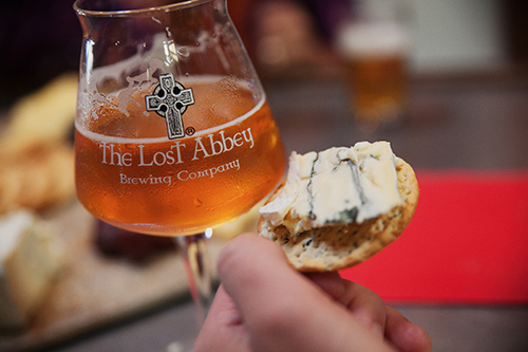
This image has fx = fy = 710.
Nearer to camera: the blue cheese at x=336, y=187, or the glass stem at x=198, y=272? blue cheese
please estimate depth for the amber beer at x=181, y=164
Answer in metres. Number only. 0.272
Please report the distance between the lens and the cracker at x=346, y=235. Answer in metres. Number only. 0.246
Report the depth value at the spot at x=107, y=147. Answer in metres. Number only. 0.280
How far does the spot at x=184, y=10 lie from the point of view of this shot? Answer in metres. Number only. 0.276
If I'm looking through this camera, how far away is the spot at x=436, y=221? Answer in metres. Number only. 0.412
